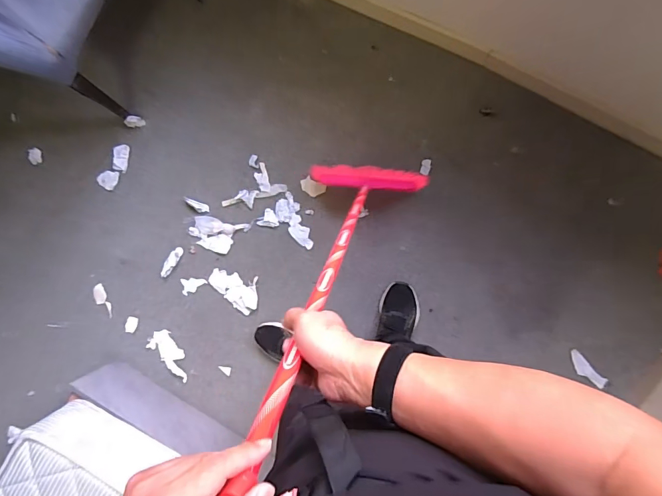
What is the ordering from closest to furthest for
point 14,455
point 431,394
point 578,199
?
point 431,394
point 14,455
point 578,199

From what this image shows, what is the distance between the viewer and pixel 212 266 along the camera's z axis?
4.437 ft

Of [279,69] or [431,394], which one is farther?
[279,69]

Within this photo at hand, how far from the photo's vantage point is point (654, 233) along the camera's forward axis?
1272 mm

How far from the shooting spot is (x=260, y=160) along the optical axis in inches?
52.46

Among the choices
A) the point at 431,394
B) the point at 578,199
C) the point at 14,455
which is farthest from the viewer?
the point at 578,199

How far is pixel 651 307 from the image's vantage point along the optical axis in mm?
1303

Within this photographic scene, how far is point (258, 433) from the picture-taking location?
352 mm

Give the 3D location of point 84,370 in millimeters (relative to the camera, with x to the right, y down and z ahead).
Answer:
(-869, 432, 1367)

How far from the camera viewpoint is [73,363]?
4.497ft

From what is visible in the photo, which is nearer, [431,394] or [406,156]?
[431,394]

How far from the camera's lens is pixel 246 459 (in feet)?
1.021

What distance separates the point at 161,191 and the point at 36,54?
538 millimetres

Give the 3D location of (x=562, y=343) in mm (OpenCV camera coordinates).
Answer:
(706, 296, 1307)

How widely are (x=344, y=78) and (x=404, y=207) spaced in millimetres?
475

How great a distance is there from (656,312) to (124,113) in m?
1.775

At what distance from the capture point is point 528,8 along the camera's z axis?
61.70 inches

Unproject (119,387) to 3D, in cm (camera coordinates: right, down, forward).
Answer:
(-68.0, 44.9, 125.6)

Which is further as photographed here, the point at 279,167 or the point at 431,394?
the point at 279,167

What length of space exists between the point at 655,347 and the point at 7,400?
2.191 m

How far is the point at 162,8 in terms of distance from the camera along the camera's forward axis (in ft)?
4.460

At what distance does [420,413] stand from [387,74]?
1201 millimetres

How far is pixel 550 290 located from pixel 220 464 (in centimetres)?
129.1
